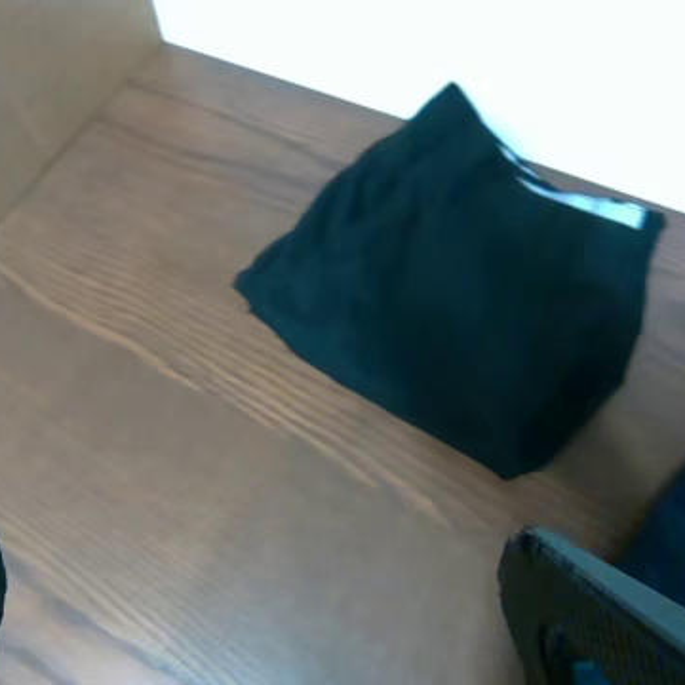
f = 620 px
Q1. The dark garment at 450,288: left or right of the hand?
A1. right

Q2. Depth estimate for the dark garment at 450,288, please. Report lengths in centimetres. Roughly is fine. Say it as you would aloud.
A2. fifty centimetres

